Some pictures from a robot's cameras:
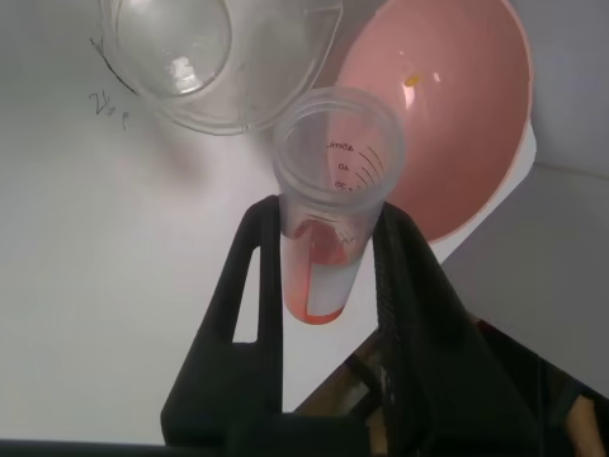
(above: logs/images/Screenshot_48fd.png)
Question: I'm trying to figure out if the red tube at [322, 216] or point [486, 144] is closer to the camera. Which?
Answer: the red tube at [322, 216]

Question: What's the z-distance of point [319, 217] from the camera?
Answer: 10.5 cm

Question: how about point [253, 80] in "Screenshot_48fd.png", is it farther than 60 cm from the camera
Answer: no

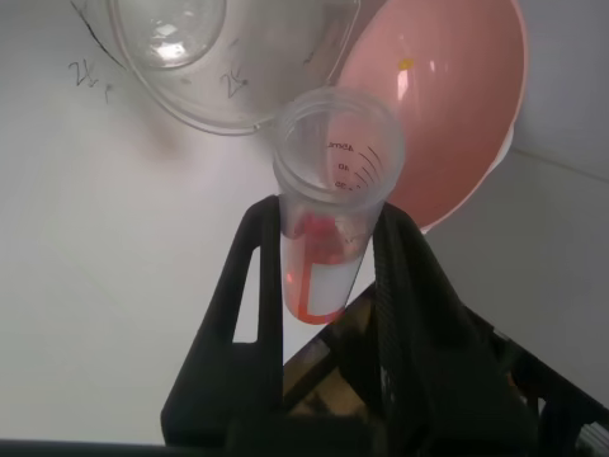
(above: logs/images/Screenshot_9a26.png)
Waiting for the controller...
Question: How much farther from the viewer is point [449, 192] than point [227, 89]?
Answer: 4.8 cm

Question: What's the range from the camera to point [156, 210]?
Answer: 24.9 cm

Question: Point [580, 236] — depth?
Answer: 42.3 cm

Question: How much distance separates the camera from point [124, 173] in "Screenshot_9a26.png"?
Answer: 22.9 cm

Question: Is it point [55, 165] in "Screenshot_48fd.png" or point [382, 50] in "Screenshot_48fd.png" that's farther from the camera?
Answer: point [382, 50] in "Screenshot_48fd.png"

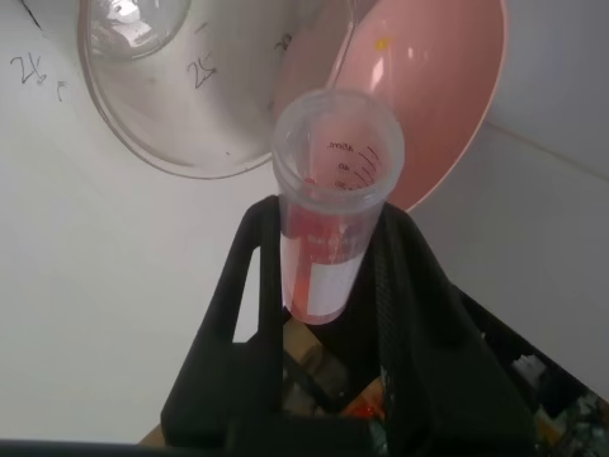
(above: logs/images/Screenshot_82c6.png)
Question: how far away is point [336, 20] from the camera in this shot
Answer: 18.6 cm

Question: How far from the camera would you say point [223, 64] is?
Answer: 22.2 cm

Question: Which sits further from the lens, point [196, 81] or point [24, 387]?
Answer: point [24, 387]

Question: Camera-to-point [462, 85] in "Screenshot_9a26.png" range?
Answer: 28.0 cm

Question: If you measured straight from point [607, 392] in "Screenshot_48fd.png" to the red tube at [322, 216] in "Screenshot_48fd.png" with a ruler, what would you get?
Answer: 66.3 cm

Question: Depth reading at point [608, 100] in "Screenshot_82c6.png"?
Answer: 30.2 cm

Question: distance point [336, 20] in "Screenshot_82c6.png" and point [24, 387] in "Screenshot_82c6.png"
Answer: 28.9 cm

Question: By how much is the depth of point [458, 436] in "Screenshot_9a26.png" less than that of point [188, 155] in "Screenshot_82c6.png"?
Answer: 17.6 cm

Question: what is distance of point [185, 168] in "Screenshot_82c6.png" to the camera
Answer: 24.4 cm

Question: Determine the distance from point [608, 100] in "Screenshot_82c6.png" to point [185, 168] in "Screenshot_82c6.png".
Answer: 30.0 cm

